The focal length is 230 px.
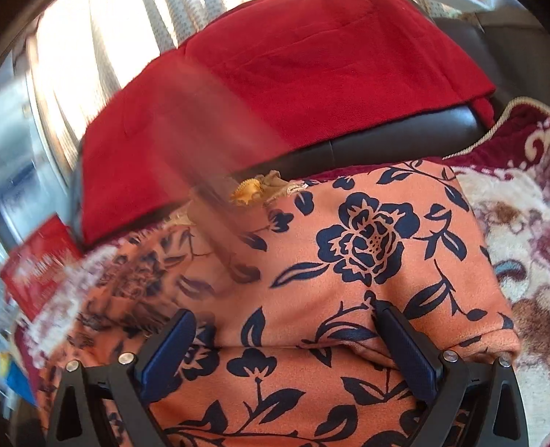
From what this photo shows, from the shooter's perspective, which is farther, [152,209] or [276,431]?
[152,209]

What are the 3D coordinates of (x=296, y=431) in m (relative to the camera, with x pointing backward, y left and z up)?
(-0.066, -0.008, -0.088)

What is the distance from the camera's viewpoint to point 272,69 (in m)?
0.364

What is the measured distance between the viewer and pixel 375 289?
109 mm

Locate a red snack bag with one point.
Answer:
(37, 263)

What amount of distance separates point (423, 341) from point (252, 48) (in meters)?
0.529

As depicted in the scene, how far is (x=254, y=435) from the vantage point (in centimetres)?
6.7

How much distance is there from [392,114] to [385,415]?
1.350 ft

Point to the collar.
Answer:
(266,187)

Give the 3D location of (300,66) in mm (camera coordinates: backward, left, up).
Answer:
(-348, -43, 298)

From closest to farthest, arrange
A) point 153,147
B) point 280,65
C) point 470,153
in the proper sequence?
point 470,153
point 280,65
point 153,147

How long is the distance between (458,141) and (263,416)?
18.94 inches

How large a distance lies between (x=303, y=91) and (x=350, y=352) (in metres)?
0.404

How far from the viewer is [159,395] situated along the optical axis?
2.27 inches

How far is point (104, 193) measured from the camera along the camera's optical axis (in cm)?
51.8

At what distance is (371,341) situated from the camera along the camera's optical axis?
8.9 centimetres

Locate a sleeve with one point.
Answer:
(216, 213)

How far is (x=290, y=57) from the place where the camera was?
1.148 ft

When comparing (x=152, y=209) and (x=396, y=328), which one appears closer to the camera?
(x=396, y=328)

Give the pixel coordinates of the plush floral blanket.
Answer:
(518, 224)

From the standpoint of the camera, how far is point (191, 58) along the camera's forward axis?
0.424 m
